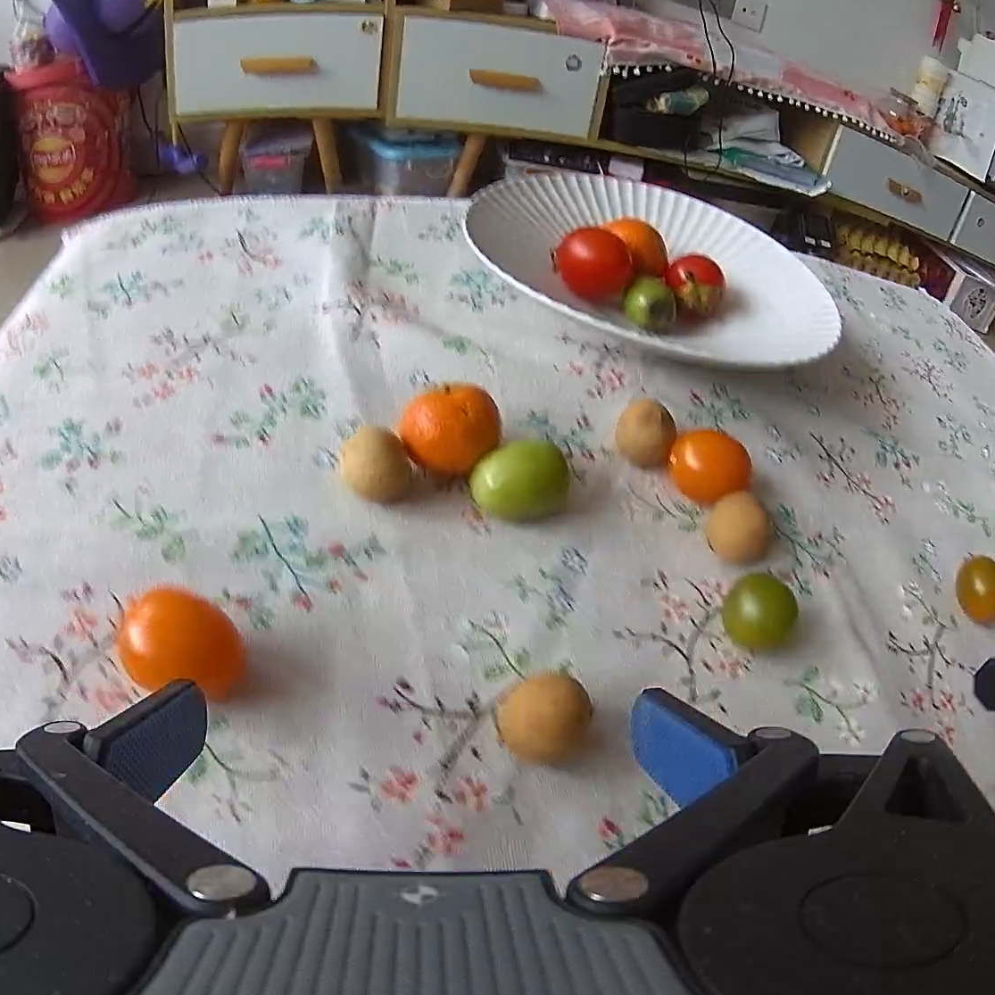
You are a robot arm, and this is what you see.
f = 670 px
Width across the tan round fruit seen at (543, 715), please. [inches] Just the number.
1.0

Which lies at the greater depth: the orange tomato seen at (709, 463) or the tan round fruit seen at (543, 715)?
orange tomato

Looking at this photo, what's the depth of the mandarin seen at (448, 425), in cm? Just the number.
23.1

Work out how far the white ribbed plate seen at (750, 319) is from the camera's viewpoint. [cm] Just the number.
32.4

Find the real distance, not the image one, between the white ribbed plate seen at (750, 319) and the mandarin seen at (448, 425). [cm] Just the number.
21.4

